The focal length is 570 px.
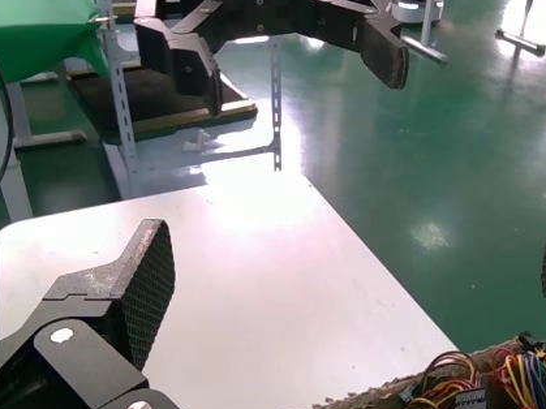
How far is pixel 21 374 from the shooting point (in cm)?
10.1

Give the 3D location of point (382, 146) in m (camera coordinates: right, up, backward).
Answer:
(0.482, 0.254, -2.457)

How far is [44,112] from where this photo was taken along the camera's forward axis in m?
2.770

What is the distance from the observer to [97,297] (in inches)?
4.50

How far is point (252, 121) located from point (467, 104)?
1451 millimetres

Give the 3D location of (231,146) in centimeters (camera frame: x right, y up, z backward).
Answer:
(-11.9, 17.2, -169.9)

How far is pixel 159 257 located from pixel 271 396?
590mm

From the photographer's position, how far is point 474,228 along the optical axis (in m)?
1.960

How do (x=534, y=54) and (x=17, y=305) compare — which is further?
(x=534, y=54)

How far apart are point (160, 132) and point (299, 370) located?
997mm

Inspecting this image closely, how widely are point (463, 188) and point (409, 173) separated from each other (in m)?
0.222

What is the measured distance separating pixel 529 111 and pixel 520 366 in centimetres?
260.5

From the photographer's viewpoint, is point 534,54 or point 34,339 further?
point 534,54

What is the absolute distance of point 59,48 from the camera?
53.16 inches

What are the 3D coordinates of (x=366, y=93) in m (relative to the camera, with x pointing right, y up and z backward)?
(0.489, 0.576, -2.909)

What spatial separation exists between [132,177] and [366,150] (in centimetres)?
119.1

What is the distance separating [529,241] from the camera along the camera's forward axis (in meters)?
1.881

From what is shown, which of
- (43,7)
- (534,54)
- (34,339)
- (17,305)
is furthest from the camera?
(534,54)

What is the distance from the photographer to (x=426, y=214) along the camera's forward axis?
2043mm

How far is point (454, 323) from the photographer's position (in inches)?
63.53

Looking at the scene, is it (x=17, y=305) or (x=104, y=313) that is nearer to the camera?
(x=104, y=313)

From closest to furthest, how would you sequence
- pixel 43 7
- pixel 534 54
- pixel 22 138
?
pixel 43 7 → pixel 22 138 → pixel 534 54

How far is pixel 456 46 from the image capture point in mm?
3382
